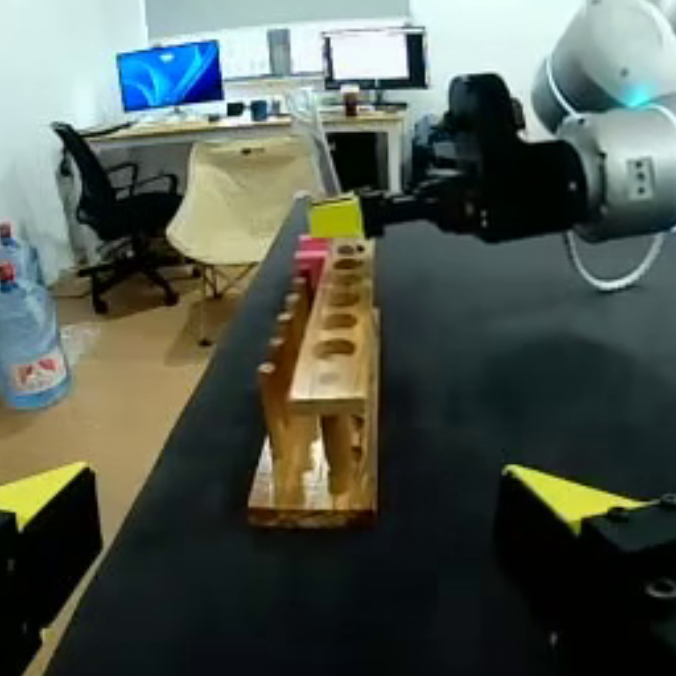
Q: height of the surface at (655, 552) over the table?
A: 16.2 centimeters
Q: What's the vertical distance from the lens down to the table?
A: 22.4 centimeters
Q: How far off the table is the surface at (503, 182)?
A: 14.7 centimeters
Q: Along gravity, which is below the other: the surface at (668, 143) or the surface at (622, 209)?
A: The surface at (622, 209)
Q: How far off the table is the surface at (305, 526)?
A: 0.0 centimeters
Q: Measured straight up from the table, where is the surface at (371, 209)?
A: 13.2 centimeters
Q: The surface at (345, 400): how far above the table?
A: 8.1 centimeters
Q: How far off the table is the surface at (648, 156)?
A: 16.8 centimeters
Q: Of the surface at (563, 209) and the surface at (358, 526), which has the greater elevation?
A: The surface at (563, 209)
